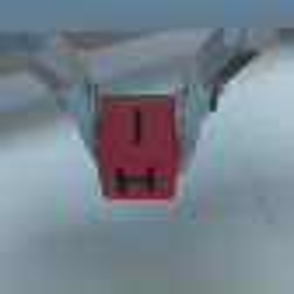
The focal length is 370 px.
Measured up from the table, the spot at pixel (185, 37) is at 3.1 cm.
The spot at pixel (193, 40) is 2.3 cm above the table.
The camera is 28.2 cm above the table.
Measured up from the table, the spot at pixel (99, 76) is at 1.5 cm.
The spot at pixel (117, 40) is 7.4 cm above the table.
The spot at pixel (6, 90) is 3.3 cm above the table.
